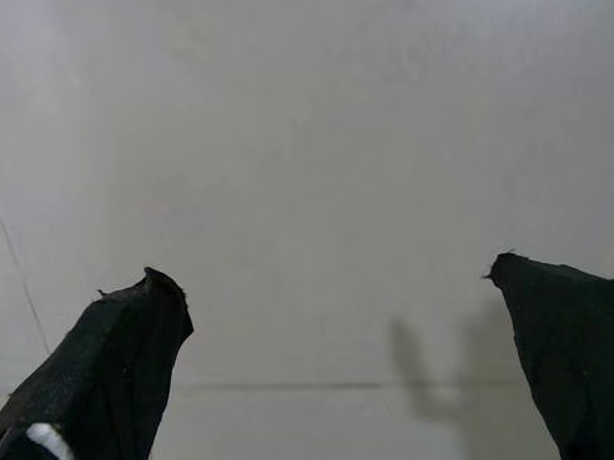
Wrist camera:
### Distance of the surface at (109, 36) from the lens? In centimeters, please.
Approx. 40.1 centimeters

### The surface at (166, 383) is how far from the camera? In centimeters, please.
Approx. 9.3 centimeters

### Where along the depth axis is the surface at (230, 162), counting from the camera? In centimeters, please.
Approx. 38.3 centimeters

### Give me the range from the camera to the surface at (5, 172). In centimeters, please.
Approx. 48.5 centimeters

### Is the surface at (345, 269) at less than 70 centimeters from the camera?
Yep

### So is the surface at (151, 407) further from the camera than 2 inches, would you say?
Yep

